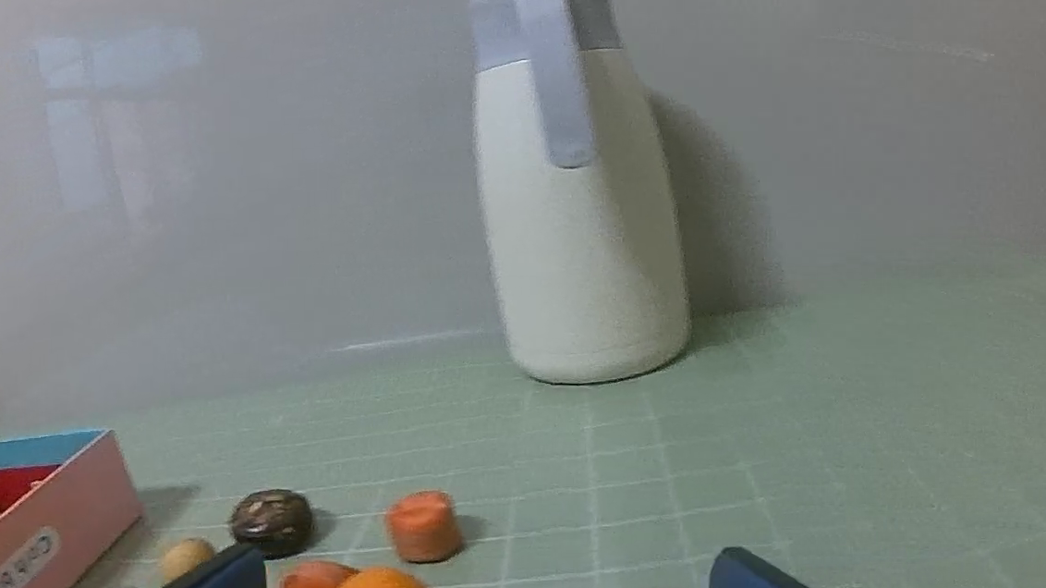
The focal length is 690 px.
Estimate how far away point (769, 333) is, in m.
0.471
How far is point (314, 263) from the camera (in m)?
0.582
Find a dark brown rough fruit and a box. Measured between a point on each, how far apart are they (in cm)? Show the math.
Dark brown rough fruit: pixel (273, 519), depth ≈ 31.1 cm
Box: pixel (26, 514), depth ≈ 28.5 cm
Gap across the image ≈ 13.0 cm
Depth gap = 31.1 − 28.5 = 2.6 cm
Straight-line distance = √(gap across the image² + depth gap²) = √(13.0² + 2.6²) = 13.3 cm
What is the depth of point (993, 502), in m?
0.227
